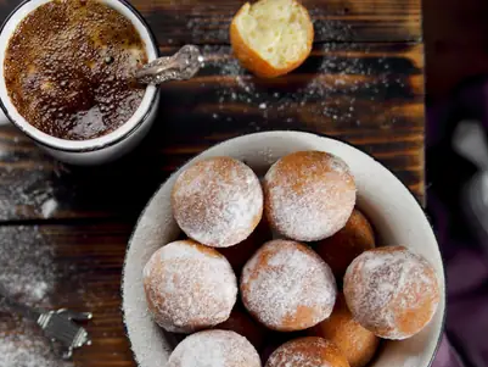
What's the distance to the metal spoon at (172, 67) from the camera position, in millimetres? 603
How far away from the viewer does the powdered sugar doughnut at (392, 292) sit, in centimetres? 57.3
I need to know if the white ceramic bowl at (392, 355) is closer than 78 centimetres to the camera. Yes
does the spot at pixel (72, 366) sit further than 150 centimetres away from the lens No
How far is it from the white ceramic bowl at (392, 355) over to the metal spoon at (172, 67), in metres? 0.192
